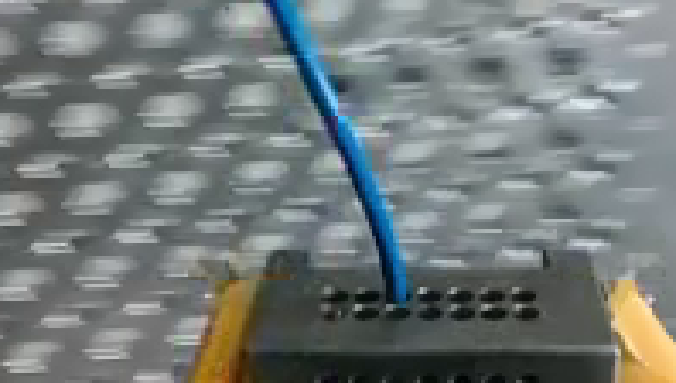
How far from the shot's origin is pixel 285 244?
0.885ft

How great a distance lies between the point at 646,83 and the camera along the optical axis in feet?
0.88

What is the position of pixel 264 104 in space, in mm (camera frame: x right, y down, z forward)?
(-18, -22, 257)

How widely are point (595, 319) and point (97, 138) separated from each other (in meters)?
0.17

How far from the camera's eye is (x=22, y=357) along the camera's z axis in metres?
0.27

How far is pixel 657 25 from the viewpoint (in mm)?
263

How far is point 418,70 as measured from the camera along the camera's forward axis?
25.9 cm

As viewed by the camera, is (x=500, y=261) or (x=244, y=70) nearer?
(x=244, y=70)

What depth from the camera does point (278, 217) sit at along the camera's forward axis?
10.52 inches

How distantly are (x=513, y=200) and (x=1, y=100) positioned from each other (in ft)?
0.43

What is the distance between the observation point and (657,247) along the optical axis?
28.4 cm

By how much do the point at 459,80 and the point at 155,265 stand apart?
9.1 centimetres

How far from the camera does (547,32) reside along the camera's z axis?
25.9 cm

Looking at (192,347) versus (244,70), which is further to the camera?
(192,347)

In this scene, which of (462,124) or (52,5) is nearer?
(52,5)

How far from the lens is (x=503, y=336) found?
4.35 inches

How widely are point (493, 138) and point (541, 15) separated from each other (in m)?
0.03

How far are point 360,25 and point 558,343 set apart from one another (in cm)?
15.6

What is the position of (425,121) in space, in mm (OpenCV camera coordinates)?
(22, -18, 264)

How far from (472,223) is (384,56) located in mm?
52

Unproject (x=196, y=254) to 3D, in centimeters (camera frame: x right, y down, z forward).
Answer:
(-3.6, 1.6, 26.8)
